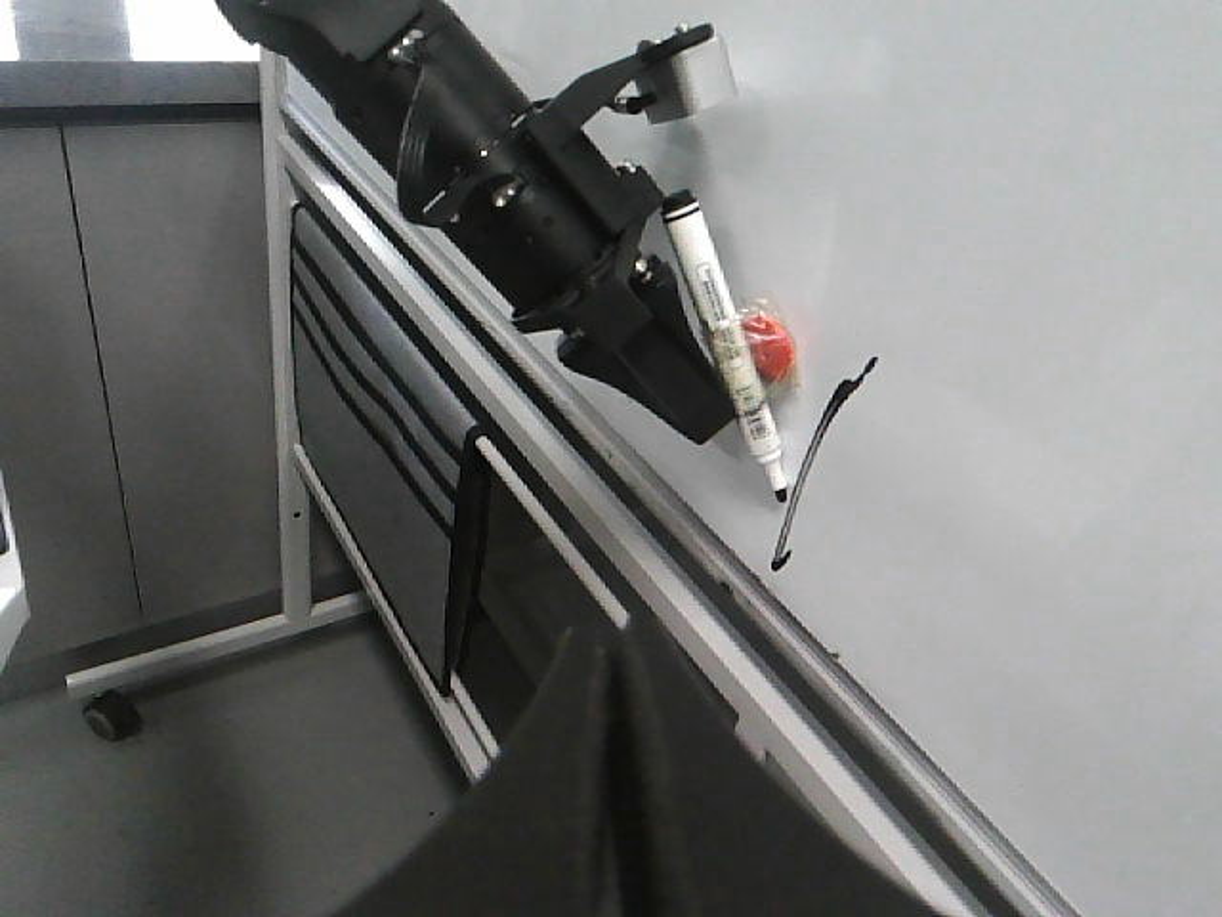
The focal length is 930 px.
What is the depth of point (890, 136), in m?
0.310
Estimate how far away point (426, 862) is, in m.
0.066
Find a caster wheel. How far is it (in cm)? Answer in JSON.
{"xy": [107, 715], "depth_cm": 117.1}
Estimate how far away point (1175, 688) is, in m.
0.268
